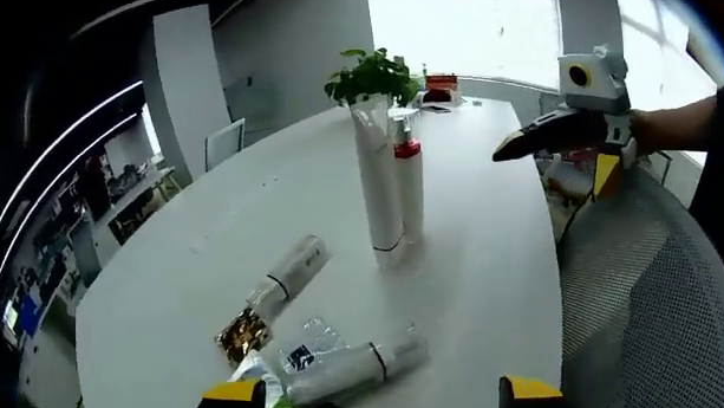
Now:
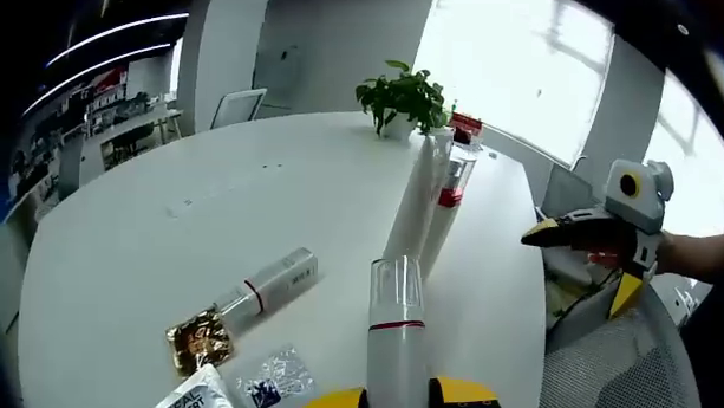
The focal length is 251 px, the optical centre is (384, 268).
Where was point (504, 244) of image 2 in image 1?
[503, 177]
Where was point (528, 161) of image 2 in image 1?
[515, 98]
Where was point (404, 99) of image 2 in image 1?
[370, 82]
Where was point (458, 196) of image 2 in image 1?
[416, 146]
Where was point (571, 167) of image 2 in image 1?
[558, 90]
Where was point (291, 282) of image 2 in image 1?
[305, 264]
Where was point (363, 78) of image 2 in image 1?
[328, 76]
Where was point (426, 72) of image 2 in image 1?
[383, 50]
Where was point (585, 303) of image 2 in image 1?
[589, 204]
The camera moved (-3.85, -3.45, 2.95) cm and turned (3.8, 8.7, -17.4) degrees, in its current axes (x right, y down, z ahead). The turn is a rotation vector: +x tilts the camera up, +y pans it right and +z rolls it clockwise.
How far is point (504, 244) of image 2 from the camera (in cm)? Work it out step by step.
Match in image 1: (503, 177)
Lens distortion: too large to triangulate
Estimated depth ~ 45.9 cm
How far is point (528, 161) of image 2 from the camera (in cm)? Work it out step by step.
Match in image 1: (515, 98)
Lens distortion: too large to triangulate
Estimated depth ~ 195.6 cm
